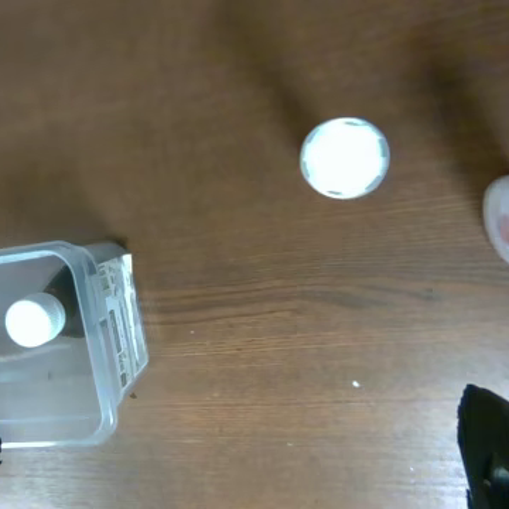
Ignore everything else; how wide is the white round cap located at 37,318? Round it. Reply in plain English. Looks like 4 centimeters.
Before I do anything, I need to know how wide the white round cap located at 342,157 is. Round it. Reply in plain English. Just about 4 centimeters.
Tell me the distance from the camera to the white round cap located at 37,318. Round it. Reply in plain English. About 27 centimeters from the camera.
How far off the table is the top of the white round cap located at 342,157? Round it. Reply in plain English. It reaches 14 centimeters.
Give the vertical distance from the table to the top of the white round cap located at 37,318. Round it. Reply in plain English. Its top is 12 centimeters up.
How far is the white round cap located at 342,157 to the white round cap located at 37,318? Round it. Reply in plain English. It's about 19 centimeters.
